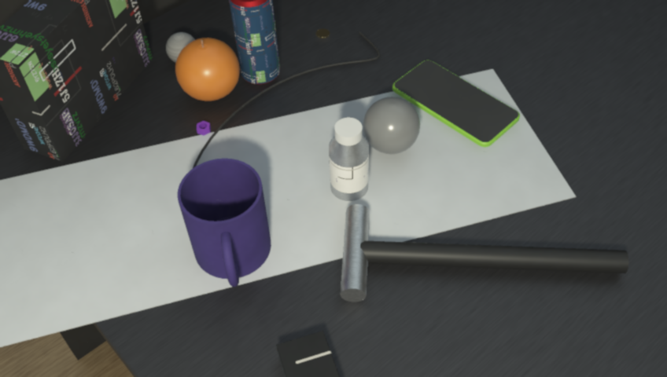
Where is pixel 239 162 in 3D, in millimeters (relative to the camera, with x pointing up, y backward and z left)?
(28, -778, 98)

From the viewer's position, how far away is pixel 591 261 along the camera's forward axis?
0.780 meters

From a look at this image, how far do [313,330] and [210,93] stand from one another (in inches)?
13.75

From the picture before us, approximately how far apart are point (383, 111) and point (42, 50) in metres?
0.389

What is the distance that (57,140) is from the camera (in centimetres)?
89.8

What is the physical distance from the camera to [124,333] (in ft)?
2.520

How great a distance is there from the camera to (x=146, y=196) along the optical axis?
882 mm

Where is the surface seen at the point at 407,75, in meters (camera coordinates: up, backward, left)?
(0.150, -0.991, -0.098)

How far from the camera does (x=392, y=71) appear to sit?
1011mm

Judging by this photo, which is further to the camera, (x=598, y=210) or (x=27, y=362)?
(x=27, y=362)

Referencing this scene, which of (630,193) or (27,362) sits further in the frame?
(27,362)

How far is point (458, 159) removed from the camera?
2.970 feet

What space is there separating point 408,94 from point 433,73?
54mm

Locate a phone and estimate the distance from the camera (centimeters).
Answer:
(456, 103), 95.6 centimeters

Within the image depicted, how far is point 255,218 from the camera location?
753 mm

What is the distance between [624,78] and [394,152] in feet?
1.132

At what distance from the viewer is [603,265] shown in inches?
30.70

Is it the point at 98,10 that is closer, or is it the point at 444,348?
the point at 444,348
